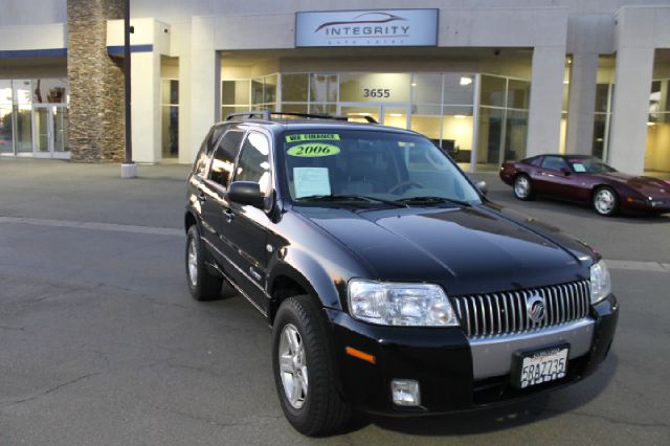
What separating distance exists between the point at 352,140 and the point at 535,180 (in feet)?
38.2

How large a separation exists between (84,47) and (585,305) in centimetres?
2529

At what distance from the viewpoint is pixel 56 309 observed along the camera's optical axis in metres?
5.86

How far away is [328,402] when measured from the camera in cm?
316

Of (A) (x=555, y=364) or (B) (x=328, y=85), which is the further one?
(B) (x=328, y=85)

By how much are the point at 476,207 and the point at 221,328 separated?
2.53 m

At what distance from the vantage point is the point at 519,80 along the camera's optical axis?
80.2 feet

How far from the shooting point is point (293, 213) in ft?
12.7

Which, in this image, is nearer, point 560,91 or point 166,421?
point 166,421

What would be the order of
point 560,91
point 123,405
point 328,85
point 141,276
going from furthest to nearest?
point 328,85 → point 560,91 → point 141,276 → point 123,405

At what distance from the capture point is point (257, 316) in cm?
570

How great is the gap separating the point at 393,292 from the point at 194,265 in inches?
150

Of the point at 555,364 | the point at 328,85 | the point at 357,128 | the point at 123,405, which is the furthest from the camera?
the point at 328,85

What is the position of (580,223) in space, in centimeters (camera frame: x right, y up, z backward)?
(507, -1, -1233)

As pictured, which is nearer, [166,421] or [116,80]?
[166,421]

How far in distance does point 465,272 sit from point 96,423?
233 cm

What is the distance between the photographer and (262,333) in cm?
521

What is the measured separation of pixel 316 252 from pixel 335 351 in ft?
1.95

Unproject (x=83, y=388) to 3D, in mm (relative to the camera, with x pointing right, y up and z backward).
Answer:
(-1696, -1118, -4020)

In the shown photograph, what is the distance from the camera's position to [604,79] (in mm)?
25656

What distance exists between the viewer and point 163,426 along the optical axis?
3502mm

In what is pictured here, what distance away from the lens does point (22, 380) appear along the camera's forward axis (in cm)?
414

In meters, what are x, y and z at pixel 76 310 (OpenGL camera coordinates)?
(-2.53, -0.86, -5.84)
